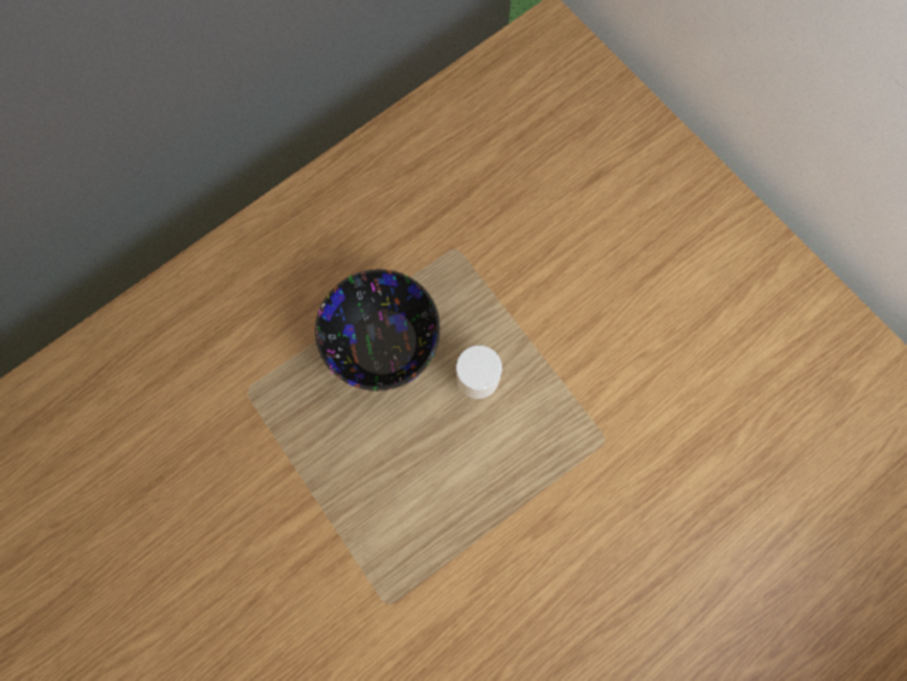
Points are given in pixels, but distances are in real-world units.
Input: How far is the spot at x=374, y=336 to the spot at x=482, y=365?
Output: ~6.5 in
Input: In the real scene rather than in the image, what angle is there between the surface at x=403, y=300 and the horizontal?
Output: ~56°
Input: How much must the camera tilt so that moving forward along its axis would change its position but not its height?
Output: ~75°
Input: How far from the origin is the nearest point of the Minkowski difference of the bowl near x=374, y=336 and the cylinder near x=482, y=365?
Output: ~1.2 in
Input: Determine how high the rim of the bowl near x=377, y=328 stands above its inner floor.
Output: ~2.6 in
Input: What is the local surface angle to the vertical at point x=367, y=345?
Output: ~90°
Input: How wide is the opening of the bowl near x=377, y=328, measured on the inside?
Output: ~6.0 in
